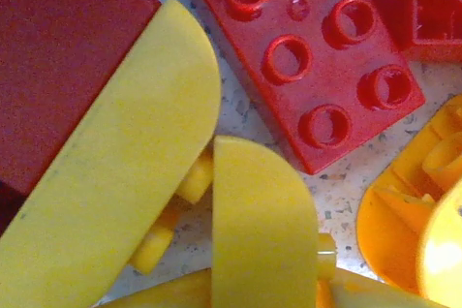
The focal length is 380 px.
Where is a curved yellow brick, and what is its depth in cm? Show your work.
Location: (122, 164)
Edge pixels: (57, 156), (153, 222)
Size in pixels = sqrt((153 - 57)^2 + (222 - 156)^2) = 116 px
True size ≈ 1.9 cm
Distance from the camera = focal length * true size / size in pixels = 380 * 1.9 / 116 = 6.2 cm
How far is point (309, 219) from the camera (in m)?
0.067
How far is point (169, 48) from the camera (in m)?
0.063
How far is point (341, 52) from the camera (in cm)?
7.9
